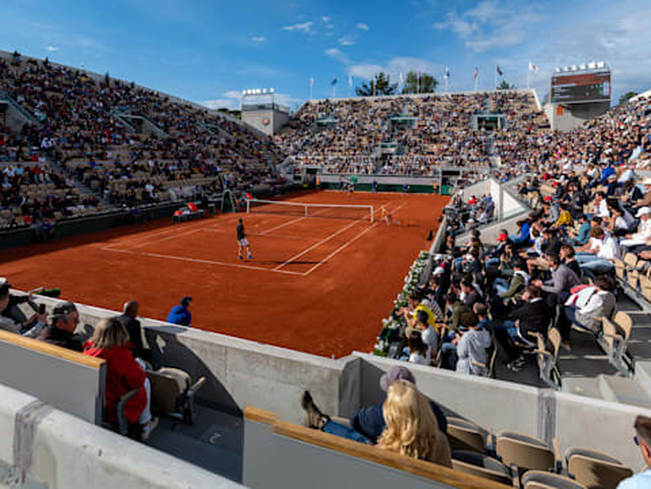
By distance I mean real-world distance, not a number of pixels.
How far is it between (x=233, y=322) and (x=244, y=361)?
657 centimetres

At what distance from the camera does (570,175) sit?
2246cm

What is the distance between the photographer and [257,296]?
46.0 feet

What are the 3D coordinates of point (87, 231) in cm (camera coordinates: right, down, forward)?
(-1331, -73, 2388)

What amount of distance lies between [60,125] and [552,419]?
37872mm

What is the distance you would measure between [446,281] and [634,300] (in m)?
3.74

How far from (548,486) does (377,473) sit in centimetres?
158

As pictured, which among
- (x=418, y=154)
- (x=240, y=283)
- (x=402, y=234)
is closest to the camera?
(x=240, y=283)

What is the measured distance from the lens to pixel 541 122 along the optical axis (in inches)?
2348

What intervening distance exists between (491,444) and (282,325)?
7548 millimetres

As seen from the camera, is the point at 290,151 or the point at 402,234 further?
the point at 290,151

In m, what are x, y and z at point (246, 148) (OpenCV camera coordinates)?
(-10.15, -12.16, 55.89)

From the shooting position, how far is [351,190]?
52.7 m

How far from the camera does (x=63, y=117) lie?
3424cm

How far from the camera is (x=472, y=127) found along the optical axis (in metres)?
62.0

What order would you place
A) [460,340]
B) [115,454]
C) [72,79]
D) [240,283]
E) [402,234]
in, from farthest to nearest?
1. [72,79]
2. [402,234]
3. [240,283]
4. [460,340]
5. [115,454]

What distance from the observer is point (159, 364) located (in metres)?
6.06

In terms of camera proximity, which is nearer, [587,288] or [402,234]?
[587,288]

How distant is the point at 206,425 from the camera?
5226 mm

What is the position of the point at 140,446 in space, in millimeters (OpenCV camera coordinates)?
(-1090, 1184, 2538)

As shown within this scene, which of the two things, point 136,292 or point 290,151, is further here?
point 290,151

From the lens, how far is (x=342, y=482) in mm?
2644

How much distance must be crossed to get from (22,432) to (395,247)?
1964cm
